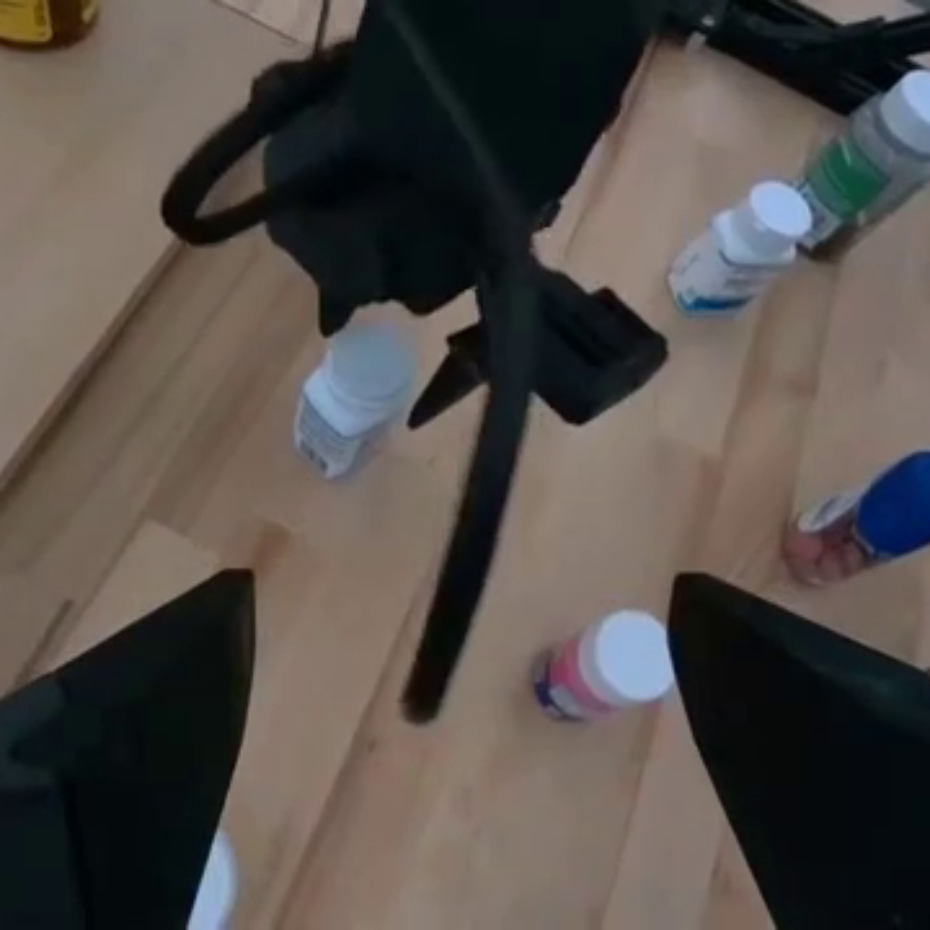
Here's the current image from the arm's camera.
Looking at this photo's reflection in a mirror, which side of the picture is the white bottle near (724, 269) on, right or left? left
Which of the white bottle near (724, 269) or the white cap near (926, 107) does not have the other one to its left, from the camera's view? the white bottle
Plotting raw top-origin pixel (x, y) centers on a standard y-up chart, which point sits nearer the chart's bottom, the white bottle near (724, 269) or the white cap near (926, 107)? the white cap
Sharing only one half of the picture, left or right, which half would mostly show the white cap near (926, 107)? right
